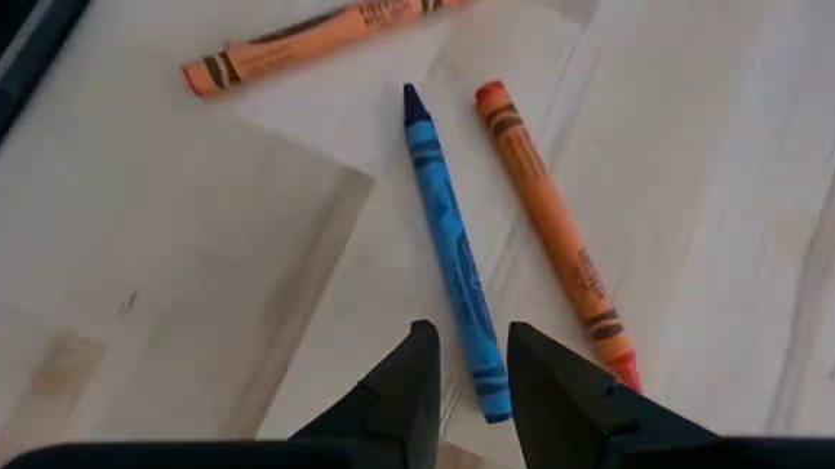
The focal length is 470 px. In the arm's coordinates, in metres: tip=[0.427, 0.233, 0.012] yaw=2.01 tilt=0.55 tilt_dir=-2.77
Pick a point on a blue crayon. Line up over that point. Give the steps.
Blue crayon: at (456, 262)
Spot straight below the gripper: (477, 341)
Error right in the picture ≈ -0.006 m
Error up in the picture ≈ 0.020 m
Picture right, in the arm's axes = (cos(yaw), sin(yaw)) = (cos(2.01), sin(2.01)) = (-0.425, 0.905)
Picture up, in the arm's axes = (-sin(yaw), cos(yaw)) = (-0.905, -0.425)
Move = error right × picture right + error up × picture up = -0.006 × (-0.425, 0.905) + 0.020 × (-0.905, -0.425) = (-0.016, -0.014) m
New position = tip + move = (0.427, 0.233) + (-0.016, -0.014) = (0.411, 0.219) m
Length of the move = √((-0.016)² + (-0.014)²) = 0.021 m
Lined up to begin with (within 0.02 m)? 0.021 ≥ 0.02, so no
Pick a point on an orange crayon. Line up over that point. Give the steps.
Orange crayon: at (558, 234)
Spot straight below the gripper: (477, 341)
Error right in the picture ≈ 0.021 m
Error up in the picture ≈ 0.028 m
Picture right, in the arm's axes = (cos(yaw), sin(yaw)) = (cos(2.01), sin(2.01)) = (-0.425, 0.905)
Picture up, in the arm's axes = (-sin(yaw), cos(yaw)) = (-0.905, -0.425)
Move = error right × picture right + error up × picture up = 0.021 × (-0.425, 0.905) + 0.028 × (-0.905, -0.425) = (-0.034, 0.007) m
New position = tip + move = (0.427, 0.233) + (-0.034, 0.007) = (0.393, 0.240) m
Length of the move = √((-0.034)² + 0.007²) = 0.035 m
Lined up to begin with (within 0.02 m)? 0.035 ≥ 0.02, so no
